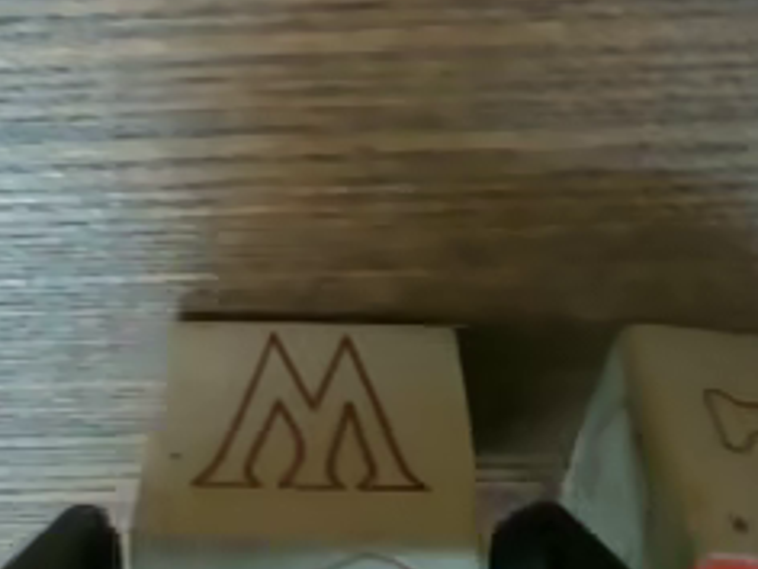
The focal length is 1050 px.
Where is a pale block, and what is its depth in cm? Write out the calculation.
Position in the image: (303, 538)
Endpoints: (136, 520), (476, 528)
Size in the image = sqrt((476 - 136)^2 + (528 - 520)^2) = 340 px
Real size: about 2.9 cm
Depth = focal length * real size / size in the image = 1050 * 2.9 / 340 = 9.0 cm
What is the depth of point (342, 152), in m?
0.10
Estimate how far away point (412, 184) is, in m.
0.10
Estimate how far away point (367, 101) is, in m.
0.10
